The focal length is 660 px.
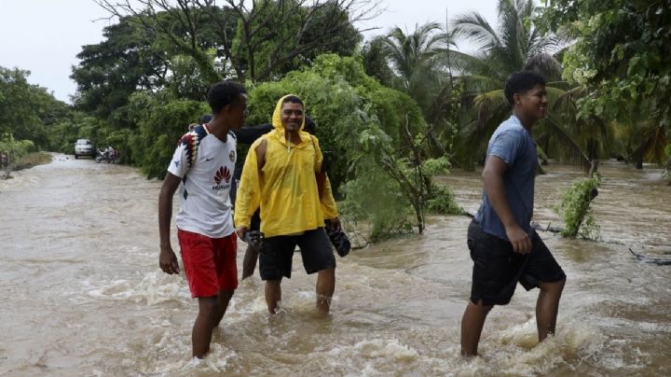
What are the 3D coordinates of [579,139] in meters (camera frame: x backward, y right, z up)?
(-24.72, 9.13, 1.83)

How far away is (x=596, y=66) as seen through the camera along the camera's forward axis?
19.6ft

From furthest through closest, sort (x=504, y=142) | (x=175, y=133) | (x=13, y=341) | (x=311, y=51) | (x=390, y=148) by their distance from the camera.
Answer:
(x=311, y=51) > (x=175, y=133) > (x=390, y=148) > (x=13, y=341) > (x=504, y=142)

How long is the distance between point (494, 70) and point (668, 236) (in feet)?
61.7

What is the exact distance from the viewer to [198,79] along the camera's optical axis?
24.1m

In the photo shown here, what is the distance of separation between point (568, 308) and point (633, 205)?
1202 centimetres

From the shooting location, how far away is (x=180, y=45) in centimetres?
2045

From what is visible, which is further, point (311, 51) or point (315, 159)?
point (311, 51)

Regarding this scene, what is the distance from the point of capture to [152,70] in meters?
45.0

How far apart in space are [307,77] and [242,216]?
21.6 feet

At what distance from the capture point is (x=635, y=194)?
1992cm

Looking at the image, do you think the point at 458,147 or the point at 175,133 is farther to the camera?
the point at 458,147

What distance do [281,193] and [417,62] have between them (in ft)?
99.4

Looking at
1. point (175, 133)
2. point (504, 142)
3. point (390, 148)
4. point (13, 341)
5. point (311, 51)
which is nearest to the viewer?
point (504, 142)

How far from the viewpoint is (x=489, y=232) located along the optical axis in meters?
3.80

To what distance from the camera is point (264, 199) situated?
5.07 meters

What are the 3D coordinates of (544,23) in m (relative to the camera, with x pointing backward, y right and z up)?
(-5.96, 1.89, 1.49)

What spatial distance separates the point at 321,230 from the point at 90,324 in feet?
6.85

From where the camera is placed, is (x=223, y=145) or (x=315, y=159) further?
(x=315, y=159)

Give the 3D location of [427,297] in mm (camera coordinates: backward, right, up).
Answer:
(-6258, 870, -1029)

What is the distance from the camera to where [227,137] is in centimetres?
425

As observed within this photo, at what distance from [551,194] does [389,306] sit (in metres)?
15.1

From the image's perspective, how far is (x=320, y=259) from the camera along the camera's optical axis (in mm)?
5062
